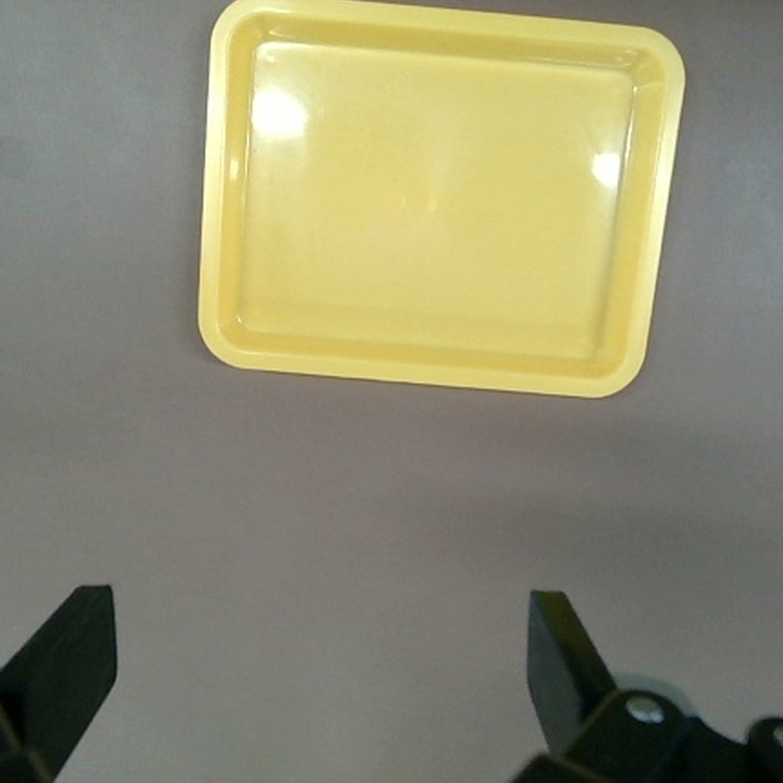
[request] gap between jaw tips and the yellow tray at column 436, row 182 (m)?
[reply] 0.415 m
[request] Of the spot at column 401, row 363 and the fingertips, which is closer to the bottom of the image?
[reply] the fingertips
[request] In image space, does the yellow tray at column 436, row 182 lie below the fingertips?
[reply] no
